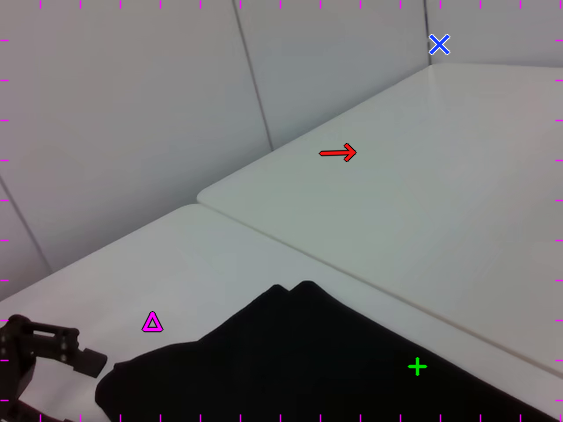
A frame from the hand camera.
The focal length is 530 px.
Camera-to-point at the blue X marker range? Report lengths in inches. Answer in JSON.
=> {"result_in": 40.2}
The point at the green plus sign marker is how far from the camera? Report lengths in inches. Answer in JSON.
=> {"result_in": 16.7}
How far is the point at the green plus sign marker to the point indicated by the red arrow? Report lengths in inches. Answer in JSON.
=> {"result_in": 17.2}
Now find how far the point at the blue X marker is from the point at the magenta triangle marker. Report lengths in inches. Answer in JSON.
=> {"result_in": 30.2}
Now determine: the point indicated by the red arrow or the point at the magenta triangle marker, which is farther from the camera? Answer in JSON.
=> {"result": "point indicated by the red arrow"}
